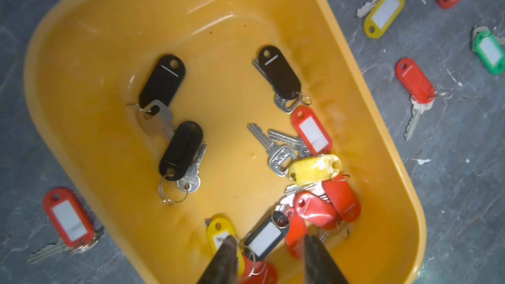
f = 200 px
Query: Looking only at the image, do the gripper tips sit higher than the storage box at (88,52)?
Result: No.
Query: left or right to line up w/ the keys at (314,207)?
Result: I'd say right.
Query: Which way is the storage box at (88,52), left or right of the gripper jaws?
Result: My answer: left.
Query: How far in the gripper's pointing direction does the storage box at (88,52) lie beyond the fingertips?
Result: Estimated 65 millimetres.
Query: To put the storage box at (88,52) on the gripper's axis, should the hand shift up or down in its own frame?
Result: Move up.
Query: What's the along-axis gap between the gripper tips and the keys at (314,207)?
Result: Estimated 73 millimetres.
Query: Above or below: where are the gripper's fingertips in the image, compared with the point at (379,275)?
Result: The gripper's fingertips appear above the point at (379,275) in the image.
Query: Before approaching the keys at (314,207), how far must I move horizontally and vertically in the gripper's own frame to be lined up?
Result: It's 41 millimetres to the right and 55 millimetres down.
